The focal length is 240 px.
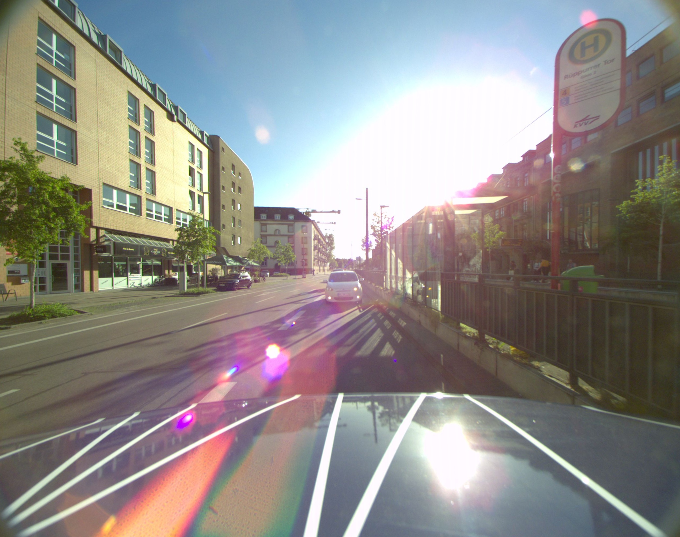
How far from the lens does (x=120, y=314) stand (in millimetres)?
11183

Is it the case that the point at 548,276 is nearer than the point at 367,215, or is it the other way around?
the point at 548,276

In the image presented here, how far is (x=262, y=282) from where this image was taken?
3195 cm

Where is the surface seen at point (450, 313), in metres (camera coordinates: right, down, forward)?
(2.04, 0.83, 4.49)

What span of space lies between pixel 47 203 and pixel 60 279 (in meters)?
12.7

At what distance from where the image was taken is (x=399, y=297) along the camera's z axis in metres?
9.56

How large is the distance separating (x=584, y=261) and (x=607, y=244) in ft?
28.1

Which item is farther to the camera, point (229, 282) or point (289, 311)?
point (229, 282)

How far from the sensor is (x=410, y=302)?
8.04 m

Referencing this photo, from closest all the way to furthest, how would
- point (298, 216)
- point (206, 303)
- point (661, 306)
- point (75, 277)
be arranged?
point (661, 306) → point (206, 303) → point (75, 277) → point (298, 216)

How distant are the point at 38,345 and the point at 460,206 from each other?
11.3 m

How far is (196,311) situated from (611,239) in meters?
31.9

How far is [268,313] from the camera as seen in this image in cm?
1004

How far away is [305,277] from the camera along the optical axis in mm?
47679

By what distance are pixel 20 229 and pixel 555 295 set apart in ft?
48.1

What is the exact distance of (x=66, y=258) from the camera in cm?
1754

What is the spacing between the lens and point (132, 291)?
1917 centimetres

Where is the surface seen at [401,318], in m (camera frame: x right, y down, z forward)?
(1.90, 1.52, 7.45)

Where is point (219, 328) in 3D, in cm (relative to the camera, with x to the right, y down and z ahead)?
(-367, 184, 744)

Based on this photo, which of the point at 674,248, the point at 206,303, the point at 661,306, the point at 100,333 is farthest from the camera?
the point at 674,248

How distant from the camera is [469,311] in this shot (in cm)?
382

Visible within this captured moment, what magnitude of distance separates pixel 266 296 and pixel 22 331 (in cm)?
1022

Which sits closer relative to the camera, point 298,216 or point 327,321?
point 327,321
